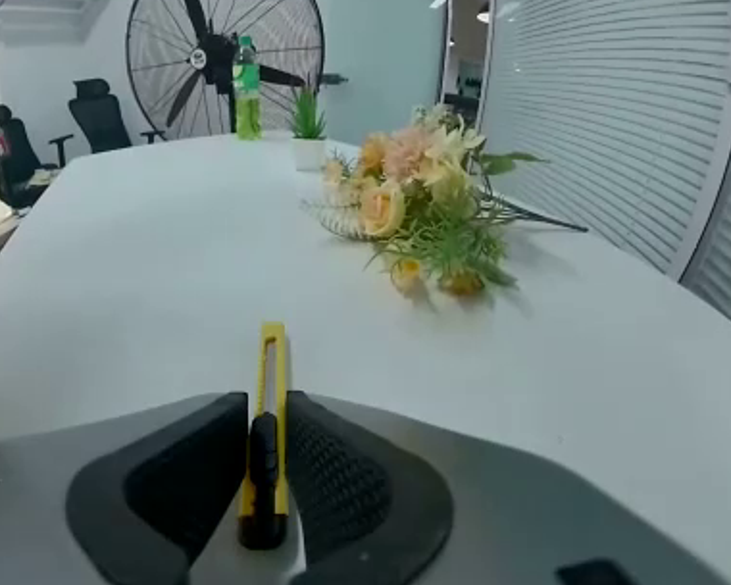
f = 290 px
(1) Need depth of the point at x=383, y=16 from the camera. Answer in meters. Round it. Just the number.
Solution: 1.58
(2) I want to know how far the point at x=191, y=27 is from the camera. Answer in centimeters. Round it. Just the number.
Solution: 58
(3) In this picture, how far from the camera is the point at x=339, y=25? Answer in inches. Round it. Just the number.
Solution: 63
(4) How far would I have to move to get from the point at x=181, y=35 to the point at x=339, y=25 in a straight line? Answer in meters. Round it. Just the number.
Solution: 1.52
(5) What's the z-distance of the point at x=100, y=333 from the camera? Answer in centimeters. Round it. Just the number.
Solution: 12
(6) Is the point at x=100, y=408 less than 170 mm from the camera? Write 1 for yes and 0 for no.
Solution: 1
